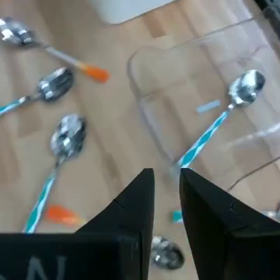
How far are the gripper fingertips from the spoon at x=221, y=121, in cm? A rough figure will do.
27 centimetres.
